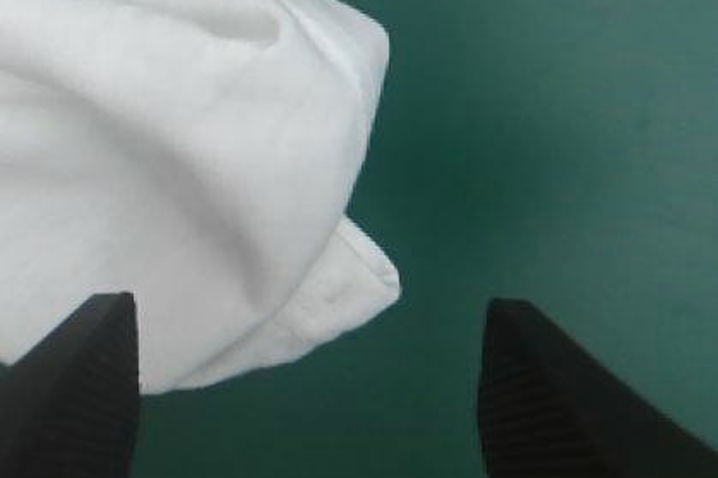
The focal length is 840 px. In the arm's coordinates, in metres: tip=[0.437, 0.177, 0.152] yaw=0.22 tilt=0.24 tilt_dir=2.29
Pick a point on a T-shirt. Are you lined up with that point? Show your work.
T-shirt: pixel (62, 124)
Where the gripper would land: (336, 251)
Error right in the picture ≈ -0.052 m
Error up in the picture ≈ 0.028 m
Picture right, in the arm's axes = (cos(yaw), sin(yaw)) = (cos(0.22), sin(0.22)) = (0.976, 0.218)
Picture up, in the arm's axes = (-sin(yaw), cos(yaw)) = (-0.218, 0.976)
Move = error right × picture right + error up × picture up = -0.052 × (0.976, 0.218) + 0.028 × (-0.218, 0.976) = (-0.057, 0.016) m
Target = tip + move = (0.437, 0.177) + (-0.057, 0.016) = (0.380, 0.193) m
Distance to move = √((-0.057)² + 0.016²) = 0.059 m
Lined up (within 0.02 m)? 0.059 ≥ 0.02, so no
